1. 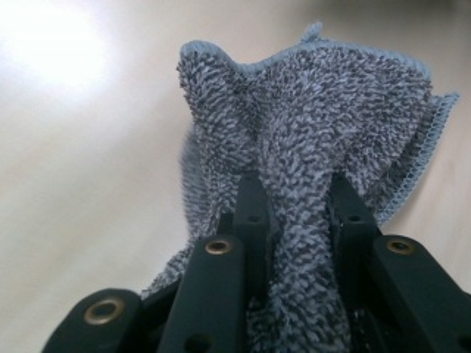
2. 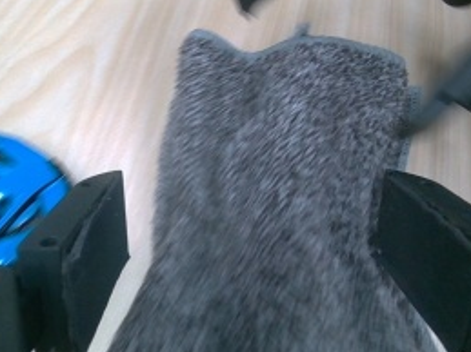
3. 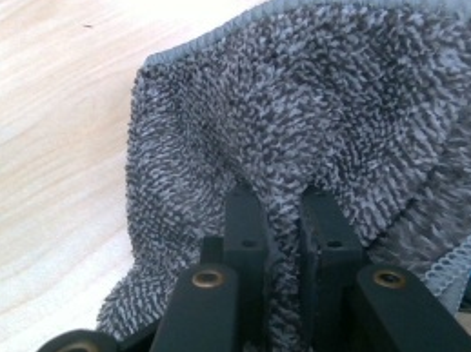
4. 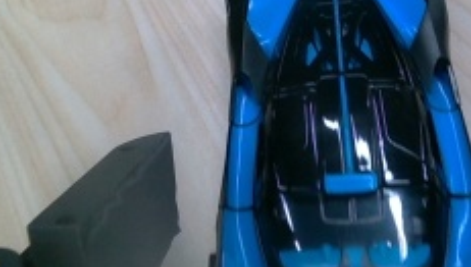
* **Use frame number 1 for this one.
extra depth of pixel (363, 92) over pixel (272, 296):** 1.0 inches
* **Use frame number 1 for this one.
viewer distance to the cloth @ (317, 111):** 3.8 inches
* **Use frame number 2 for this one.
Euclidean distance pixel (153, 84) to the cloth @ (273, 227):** 3.6 inches
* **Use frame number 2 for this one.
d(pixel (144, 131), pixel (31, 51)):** 2.9 inches
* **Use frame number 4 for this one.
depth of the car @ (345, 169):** 4.0 inches
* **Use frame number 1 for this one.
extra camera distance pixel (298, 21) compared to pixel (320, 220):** 4.9 inches
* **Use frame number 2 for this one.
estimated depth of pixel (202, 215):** 6.5 inches
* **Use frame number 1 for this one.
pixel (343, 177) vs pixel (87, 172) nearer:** pixel (343, 177)
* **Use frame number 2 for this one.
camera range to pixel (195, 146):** 7.0 inches
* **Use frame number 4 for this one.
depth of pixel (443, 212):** 3.8 inches
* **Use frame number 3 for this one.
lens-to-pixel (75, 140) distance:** 6.8 inches
